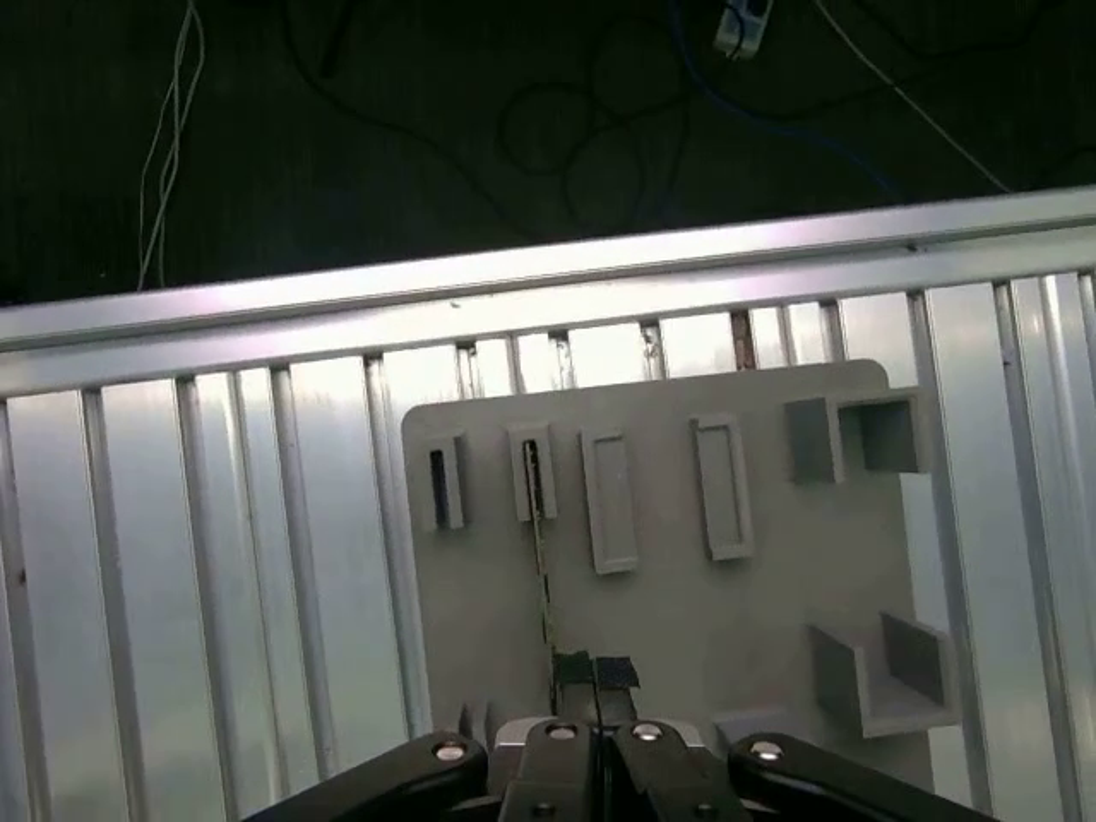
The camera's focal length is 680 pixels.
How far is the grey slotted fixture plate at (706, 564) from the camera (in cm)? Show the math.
Real size ~ 20.5 cm
Opposite edges: (423, 620), (907, 569)
Apparent size = sqrt((907 - 423)**2 + (620 - 569)**2) = 487 px
Distance from the camera = focal length * real size / apparent size = 680 * 20.5 / 487 = 28.6 cm
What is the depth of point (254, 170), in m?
1.116
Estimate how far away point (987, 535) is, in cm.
29.6
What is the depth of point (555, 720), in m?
0.121
